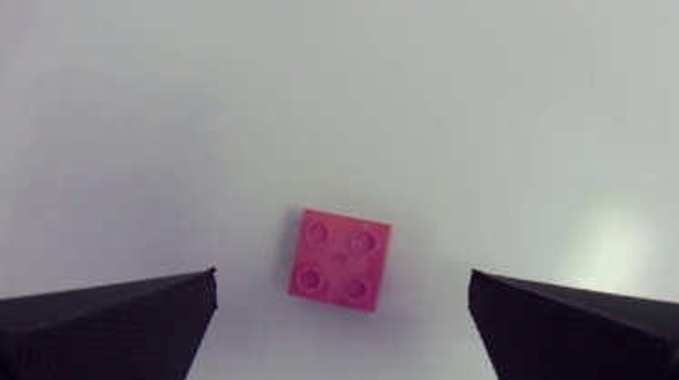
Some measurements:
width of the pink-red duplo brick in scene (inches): 1.2
